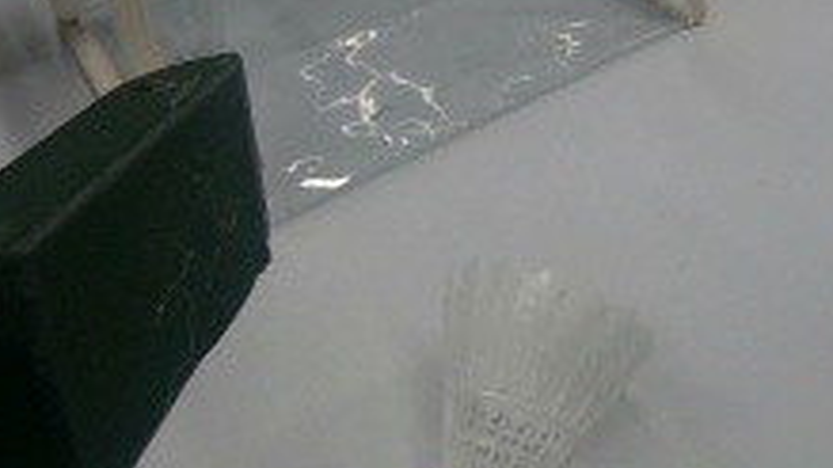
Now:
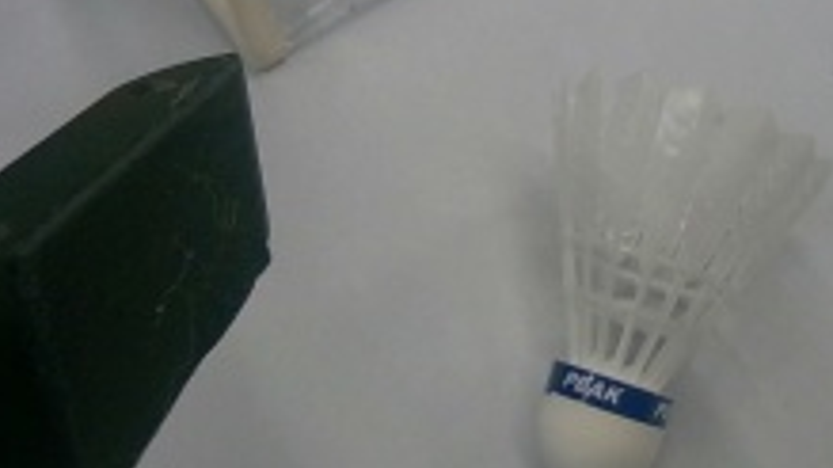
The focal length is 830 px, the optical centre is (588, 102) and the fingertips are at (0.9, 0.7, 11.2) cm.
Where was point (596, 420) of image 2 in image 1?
out of view
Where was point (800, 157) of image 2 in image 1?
[625, 325]
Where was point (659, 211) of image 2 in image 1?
[517, 365]
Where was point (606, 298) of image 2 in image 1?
[474, 437]
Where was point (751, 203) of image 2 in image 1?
[586, 360]
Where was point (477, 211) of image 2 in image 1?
[380, 378]
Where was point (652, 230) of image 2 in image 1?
[510, 381]
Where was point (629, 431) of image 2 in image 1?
out of view
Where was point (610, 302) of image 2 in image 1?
[477, 440]
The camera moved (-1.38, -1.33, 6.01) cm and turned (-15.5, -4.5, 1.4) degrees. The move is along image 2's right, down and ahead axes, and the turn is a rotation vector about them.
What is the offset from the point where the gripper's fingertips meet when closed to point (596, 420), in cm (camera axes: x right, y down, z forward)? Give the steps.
Same point in image 1: out of view, so can't triangulate
Depth ~ 15.7 cm
Right of the camera = (x - centre x) * depth / focal length = (596 - 588) * 15.7 / 830 = 0.2 cm
Down from the camera = (y - centre y) * depth / focal length = (420 - 102) * 15.7 / 830 = 6.0 cm
From the fingertips = (right, down, depth) - fingertips = (0.2, 6.0, 15.7) - (0.9, 0.7, 11.2) = (-0.7, 5.3, 4.5) cm
Would the fingertips close on that exact spot? no
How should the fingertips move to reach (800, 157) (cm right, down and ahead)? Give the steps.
Same point in image 1: (625, 325)
Lens distortion: small
With the camera's turn undone = (625, 325) rotated by (15.5, 4.5, -1.4) degrees = (691, 94)
Parallax in x = 691 - 800 = -109 px
Pixels from centre = 691 - 588 = 103 px
Depth = (focal length * move right - pixels from centre * move ahead) / parallax = (830 * (-1.38) - 103 * 6.01) / (-109) = (-1145.4 - 619.03) / (-109) = -1764.43 / (-109) = 16.2 cm
Right of the camera = (x - centre x) * depth / focal length = (800 - 588) * 16.2 / 830 = 4.1 cm
Down from the camera = (y - centre y) * depth / focal length = (157 - 102) * 16.2 / 830 = 1.1 cm
From the fingertips = (right, down, depth) - fingertips = (4.1, 1.1, 16.2) - (0.9, 0.7, 11.2) = (3.2, 0.4, 5.0) cm
Would the fingertips close on that exact spot? no
